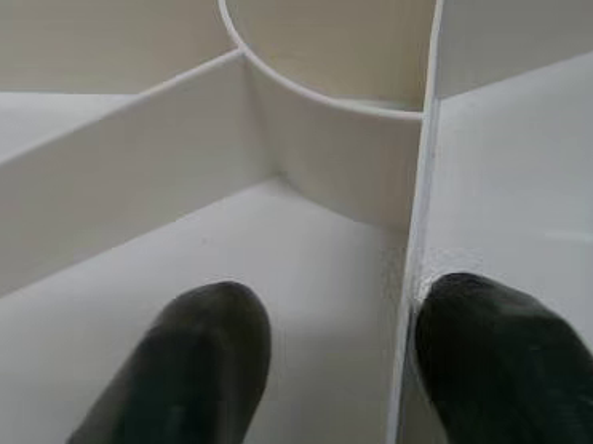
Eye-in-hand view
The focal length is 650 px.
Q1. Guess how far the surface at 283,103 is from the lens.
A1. 13.1 cm

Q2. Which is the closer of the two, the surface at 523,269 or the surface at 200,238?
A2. the surface at 523,269

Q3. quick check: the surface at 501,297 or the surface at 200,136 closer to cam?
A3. the surface at 501,297

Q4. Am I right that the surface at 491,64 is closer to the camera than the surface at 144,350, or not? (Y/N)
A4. N

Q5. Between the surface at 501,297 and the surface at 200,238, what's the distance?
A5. 8.2 cm

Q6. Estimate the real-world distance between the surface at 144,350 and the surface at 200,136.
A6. 7.4 cm

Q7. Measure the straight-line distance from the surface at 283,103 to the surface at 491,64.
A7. 4.8 cm

